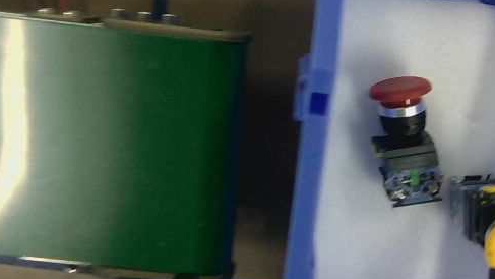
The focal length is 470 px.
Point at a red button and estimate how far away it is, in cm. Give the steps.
Location: (401, 92)
Endpoints: (369, 92), (428, 92)
Span in pixels = 428 - 369 = 59 px
Physical span ≈ 3.6 cm
Distance from the camera = focal length * physical span / span in pixels = 470 * 3.6 / 59 = 28.7 cm
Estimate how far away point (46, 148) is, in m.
0.28
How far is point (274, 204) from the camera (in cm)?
36.5
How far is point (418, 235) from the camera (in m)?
0.34
